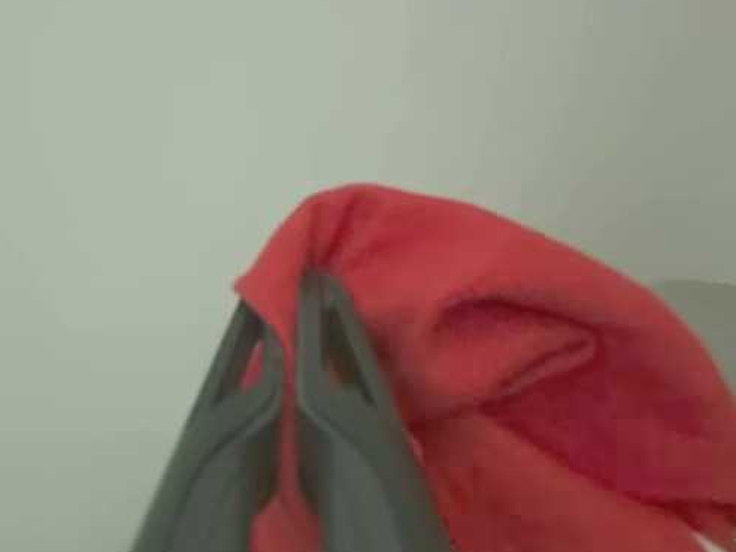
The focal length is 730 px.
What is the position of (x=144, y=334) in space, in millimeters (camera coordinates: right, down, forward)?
(-152, 41, 476)

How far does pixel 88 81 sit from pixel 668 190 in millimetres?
653

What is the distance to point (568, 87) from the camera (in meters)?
0.70

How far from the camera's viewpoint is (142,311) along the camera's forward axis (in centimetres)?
47.2

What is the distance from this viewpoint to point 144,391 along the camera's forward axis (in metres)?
0.48

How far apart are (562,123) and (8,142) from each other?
50.2 cm

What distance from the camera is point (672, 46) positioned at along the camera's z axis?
0.79 meters

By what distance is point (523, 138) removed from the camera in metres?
0.67

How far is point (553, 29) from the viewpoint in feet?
2.19

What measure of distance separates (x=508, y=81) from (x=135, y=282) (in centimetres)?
37.6

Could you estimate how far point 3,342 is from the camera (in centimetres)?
41.7

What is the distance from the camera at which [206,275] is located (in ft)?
1.63

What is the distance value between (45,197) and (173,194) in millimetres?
85

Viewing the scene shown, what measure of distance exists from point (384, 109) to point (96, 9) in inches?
9.25

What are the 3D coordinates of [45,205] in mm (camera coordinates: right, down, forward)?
(-195, -43, 417)

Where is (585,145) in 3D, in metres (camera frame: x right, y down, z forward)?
(0.213, -0.128, 0.730)

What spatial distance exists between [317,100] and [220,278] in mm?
149

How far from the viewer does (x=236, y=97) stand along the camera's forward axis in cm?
48.5
